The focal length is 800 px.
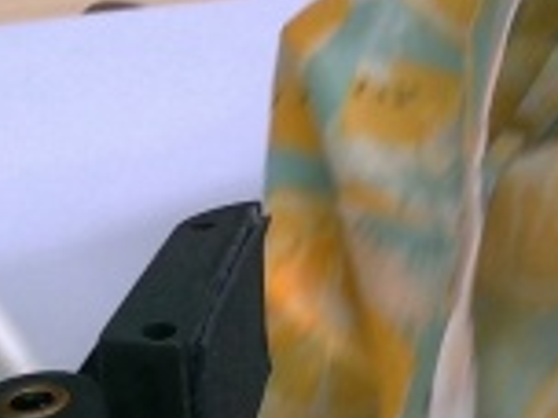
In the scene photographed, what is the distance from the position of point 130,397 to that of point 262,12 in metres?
0.39

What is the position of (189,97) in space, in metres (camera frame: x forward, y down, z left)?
(0.377, -0.050, 0.039)

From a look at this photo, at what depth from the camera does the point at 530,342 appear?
15.2 centimetres

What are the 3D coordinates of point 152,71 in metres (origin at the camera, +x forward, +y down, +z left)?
(0.381, -0.062, 0.056)

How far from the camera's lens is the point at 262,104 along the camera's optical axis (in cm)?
39.2

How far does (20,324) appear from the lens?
268 millimetres

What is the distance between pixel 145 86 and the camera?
37.3 centimetres

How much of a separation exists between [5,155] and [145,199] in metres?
0.05

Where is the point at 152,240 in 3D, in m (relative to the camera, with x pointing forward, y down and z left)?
(0.311, 0.012, 0.046)

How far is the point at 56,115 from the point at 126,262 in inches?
3.10

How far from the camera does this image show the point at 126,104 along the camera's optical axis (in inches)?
14.17

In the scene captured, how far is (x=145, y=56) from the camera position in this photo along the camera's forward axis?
0.39m

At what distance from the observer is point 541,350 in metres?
0.15

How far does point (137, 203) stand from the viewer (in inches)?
12.67

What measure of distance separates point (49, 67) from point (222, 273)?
0.962ft

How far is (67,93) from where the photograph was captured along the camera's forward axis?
353mm
